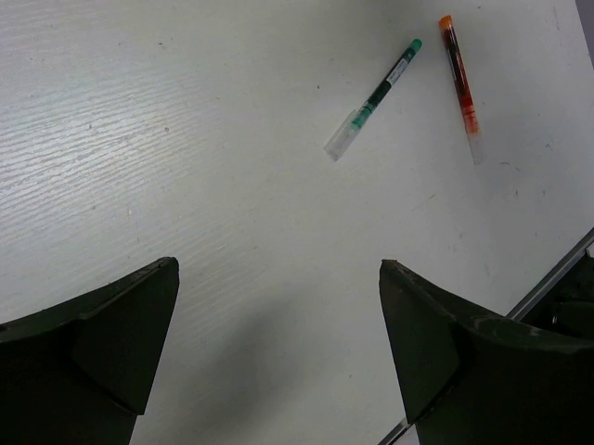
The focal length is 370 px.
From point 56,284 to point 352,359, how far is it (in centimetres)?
21.2

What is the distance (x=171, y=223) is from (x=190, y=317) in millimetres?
61

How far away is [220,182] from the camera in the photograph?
0.798 ft

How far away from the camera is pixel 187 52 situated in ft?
0.77

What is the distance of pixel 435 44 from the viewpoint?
0.34 metres

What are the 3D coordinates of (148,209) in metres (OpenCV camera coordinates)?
(-0.086, -0.010, 0.223)

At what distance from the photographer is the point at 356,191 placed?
29.3cm

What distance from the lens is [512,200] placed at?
0.39 m

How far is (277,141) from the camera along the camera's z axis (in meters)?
0.26

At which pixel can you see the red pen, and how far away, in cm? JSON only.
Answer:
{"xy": [461, 78], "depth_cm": 34.4}

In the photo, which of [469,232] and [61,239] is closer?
[61,239]

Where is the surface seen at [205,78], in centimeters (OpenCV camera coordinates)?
(-5.6, -9.8, 24.0)

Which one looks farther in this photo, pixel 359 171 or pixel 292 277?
pixel 359 171

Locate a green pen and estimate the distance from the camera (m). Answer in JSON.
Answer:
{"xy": [373, 97], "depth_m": 0.296}

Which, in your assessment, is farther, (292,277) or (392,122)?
(392,122)

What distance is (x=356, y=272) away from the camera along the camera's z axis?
11.47 inches

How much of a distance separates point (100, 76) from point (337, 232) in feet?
0.62

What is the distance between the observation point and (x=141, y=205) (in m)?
0.22

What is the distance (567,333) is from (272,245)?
1.123 feet
